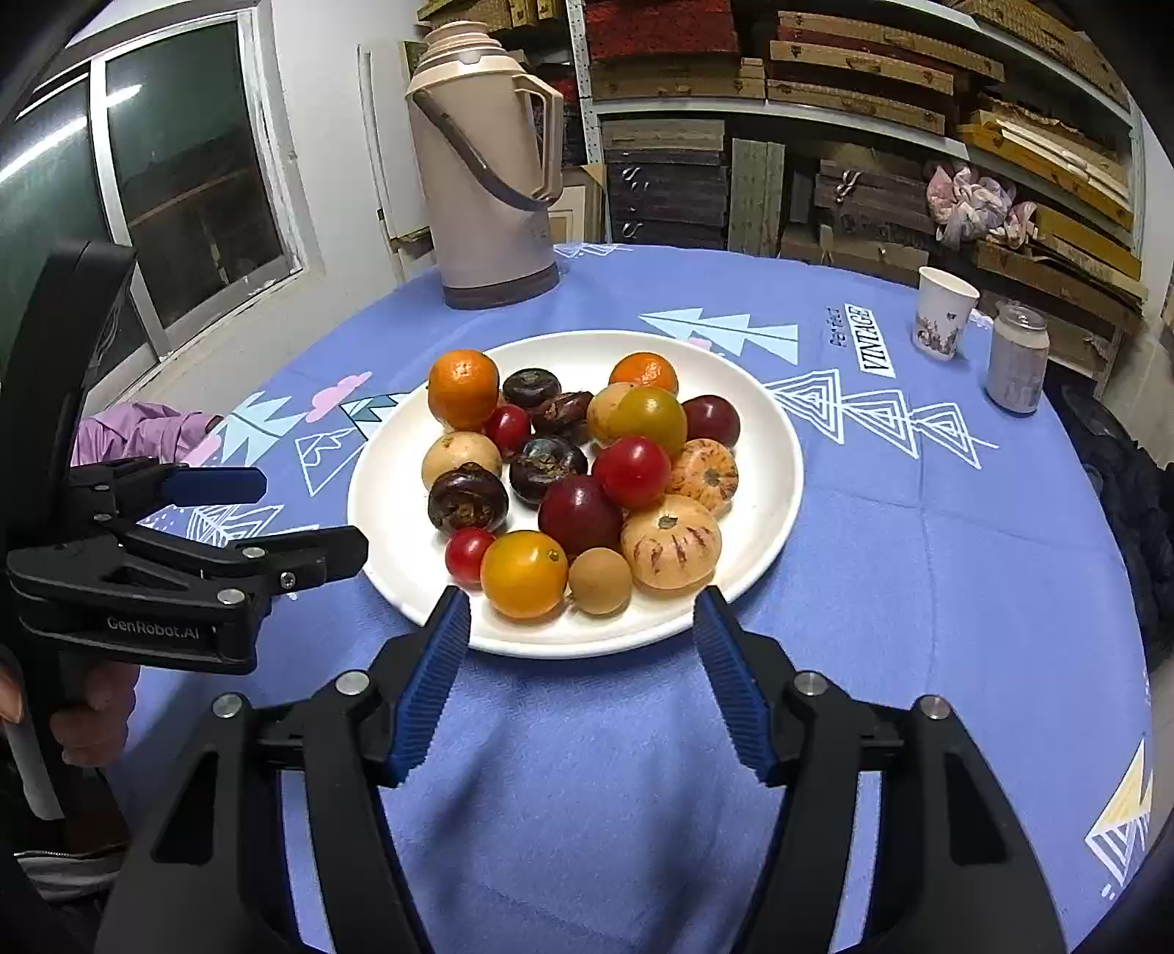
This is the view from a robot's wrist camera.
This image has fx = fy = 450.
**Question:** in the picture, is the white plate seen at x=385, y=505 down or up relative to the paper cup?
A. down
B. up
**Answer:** A

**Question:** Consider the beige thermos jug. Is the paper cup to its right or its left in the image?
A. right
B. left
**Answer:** A

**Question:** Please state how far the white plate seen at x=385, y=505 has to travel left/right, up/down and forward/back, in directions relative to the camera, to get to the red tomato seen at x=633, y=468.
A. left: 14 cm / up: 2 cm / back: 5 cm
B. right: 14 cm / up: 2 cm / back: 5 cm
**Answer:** B

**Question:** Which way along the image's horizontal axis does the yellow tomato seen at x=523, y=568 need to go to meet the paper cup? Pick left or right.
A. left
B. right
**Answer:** B

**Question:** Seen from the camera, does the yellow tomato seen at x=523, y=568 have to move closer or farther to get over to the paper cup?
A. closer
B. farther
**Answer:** B

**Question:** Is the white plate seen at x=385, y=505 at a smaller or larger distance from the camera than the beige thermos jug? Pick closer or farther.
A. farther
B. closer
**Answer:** B

